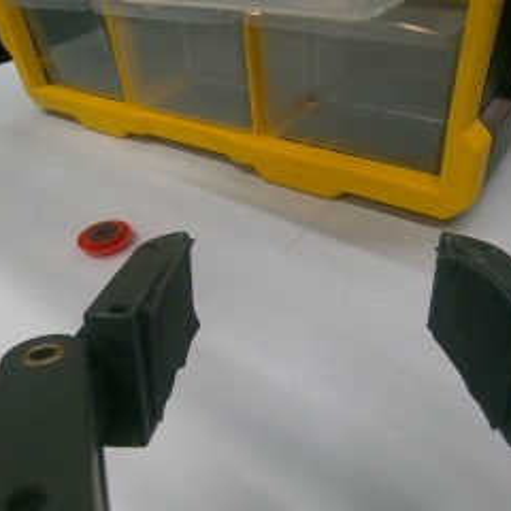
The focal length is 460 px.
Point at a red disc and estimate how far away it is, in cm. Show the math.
Pixel: (103, 239)
Opposite edges: (77, 243), (131, 232)
Size in pixels = √((131 - 77)² + (243 - 232)²) = 55 px
Actual size ≈ 3.0 cm
Distance = focal length · actual size / size in pixels = 460 · 3.0 / 55 = 25.1 cm
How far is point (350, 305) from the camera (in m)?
0.211
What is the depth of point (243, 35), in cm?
25.7
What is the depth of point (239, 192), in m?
0.293
